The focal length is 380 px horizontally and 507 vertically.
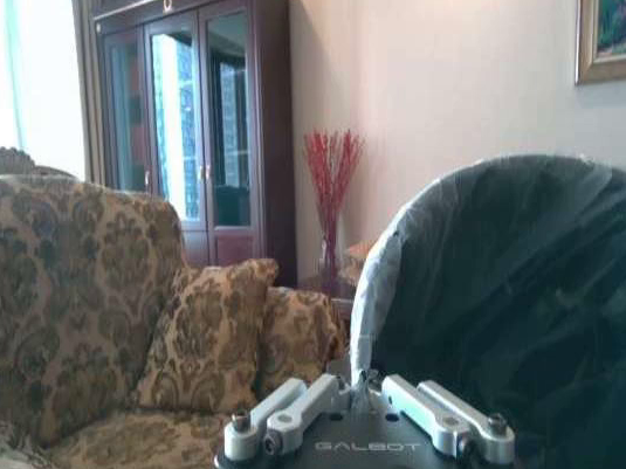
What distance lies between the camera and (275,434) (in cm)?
12.8

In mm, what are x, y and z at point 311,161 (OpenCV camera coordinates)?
(-5, -364, 2549)

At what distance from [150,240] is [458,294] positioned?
4.552 ft

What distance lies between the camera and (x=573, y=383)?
23.2 centimetres

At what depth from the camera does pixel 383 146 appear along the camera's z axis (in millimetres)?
2576

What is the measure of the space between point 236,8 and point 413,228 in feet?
8.686

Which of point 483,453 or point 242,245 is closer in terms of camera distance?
point 483,453

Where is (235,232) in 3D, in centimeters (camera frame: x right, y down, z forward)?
(-52.6, -1.3, 264.9)

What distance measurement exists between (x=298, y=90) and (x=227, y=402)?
2088mm

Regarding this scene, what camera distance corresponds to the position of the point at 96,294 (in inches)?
48.19

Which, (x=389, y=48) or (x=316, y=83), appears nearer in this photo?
(x=389, y=48)

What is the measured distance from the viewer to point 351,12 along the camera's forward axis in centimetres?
263.4

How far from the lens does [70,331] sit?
1.141 m

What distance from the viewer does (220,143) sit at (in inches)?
106.55

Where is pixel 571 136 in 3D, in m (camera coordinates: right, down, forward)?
(1.472, -0.421, 2.075)

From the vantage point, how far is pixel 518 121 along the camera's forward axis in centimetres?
219.2

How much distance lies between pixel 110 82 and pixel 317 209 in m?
1.906

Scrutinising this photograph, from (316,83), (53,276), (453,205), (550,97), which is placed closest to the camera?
(453,205)

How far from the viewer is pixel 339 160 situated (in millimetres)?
2614

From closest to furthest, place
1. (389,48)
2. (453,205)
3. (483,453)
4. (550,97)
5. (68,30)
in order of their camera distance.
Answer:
(483,453) → (453,205) → (550,97) → (389,48) → (68,30)

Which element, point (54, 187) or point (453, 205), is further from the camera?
point (54, 187)

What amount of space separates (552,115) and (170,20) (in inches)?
102.49

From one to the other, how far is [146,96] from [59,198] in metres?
2.005
